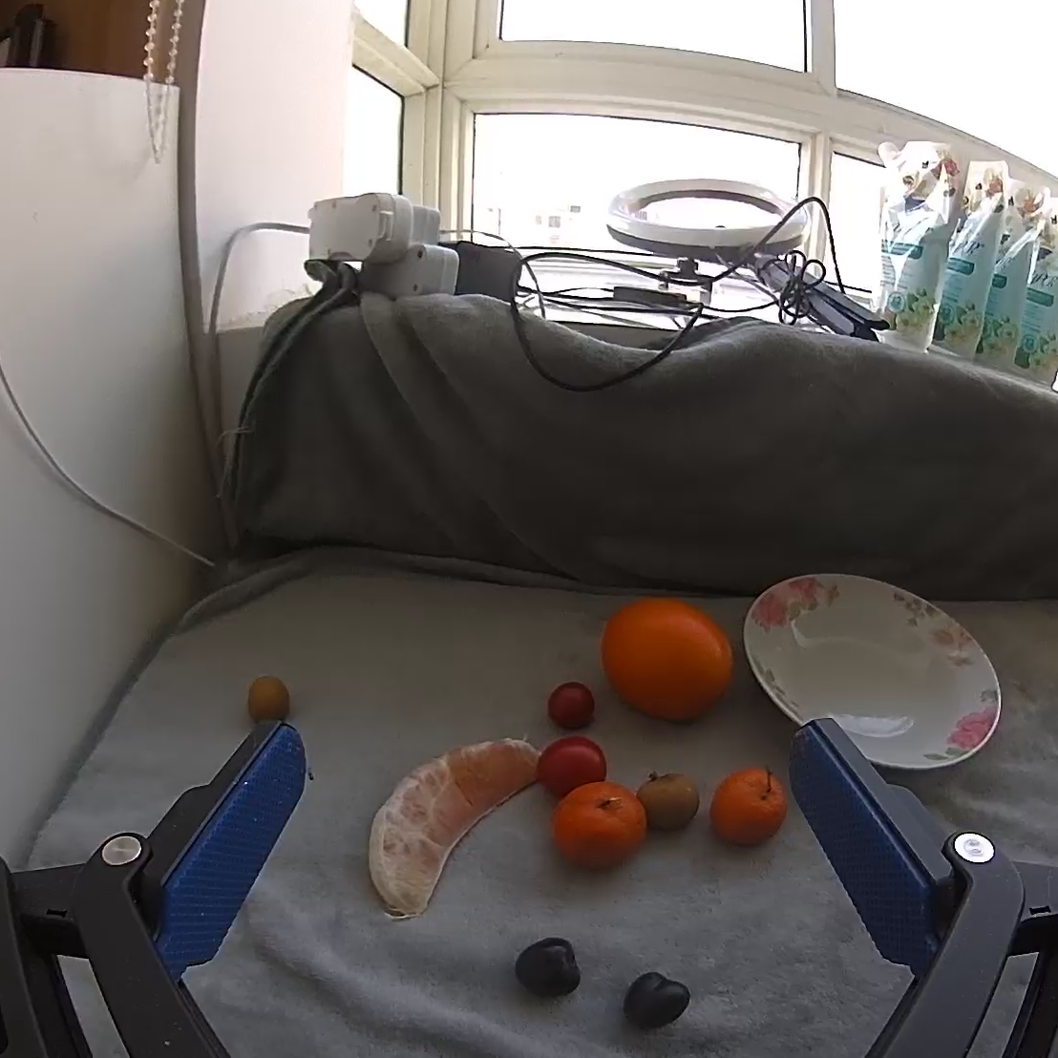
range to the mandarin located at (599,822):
9.0 inches
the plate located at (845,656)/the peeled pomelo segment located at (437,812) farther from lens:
the plate
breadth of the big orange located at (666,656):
3.0 inches
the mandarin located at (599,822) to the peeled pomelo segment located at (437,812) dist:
2.9 inches
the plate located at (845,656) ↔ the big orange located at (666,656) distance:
5.9 inches
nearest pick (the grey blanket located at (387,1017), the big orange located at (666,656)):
the grey blanket
